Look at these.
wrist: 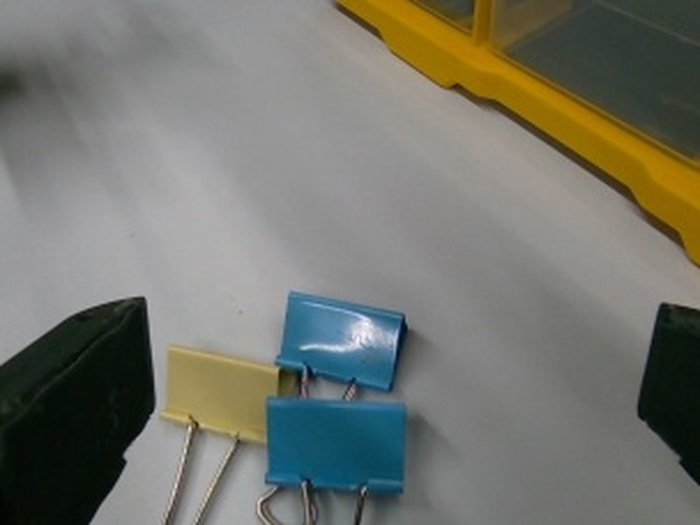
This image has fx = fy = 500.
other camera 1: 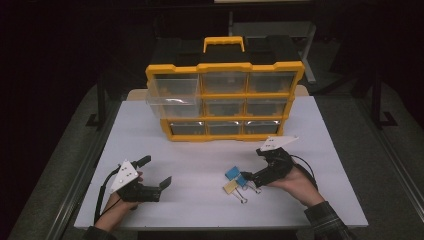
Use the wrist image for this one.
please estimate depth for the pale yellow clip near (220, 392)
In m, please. 0.17
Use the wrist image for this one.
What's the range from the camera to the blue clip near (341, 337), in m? 0.17
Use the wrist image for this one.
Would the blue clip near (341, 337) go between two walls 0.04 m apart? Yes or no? yes
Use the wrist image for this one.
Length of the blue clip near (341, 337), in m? 0.04
